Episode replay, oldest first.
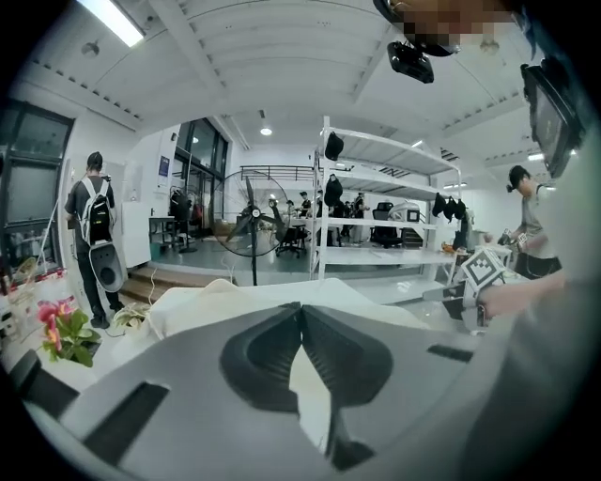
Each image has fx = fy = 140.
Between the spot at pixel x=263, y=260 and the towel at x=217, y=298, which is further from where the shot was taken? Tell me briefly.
The spot at pixel x=263, y=260 is deeper.
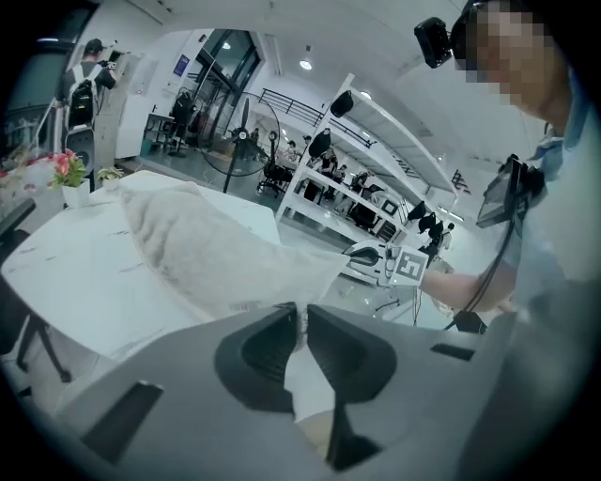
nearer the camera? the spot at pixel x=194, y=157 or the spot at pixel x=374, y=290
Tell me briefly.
The nearer one is the spot at pixel x=374, y=290.
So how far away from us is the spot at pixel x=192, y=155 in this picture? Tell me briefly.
Depth: 2.65 metres.
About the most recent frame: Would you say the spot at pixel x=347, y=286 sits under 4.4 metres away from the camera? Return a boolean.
true
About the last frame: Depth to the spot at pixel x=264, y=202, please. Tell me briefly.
Its depth is about 2.13 metres.
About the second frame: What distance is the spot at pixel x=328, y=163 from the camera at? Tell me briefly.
I'd estimate 2.69 metres.
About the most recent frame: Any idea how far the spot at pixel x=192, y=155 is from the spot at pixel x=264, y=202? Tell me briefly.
Looks like 2.55 metres.
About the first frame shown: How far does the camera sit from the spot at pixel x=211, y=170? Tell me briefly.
The spot at pixel x=211, y=170 sits about 4.62 metres away.
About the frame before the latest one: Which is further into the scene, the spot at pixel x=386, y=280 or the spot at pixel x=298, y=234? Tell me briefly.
It's the spot at pixel x=298, y=234.
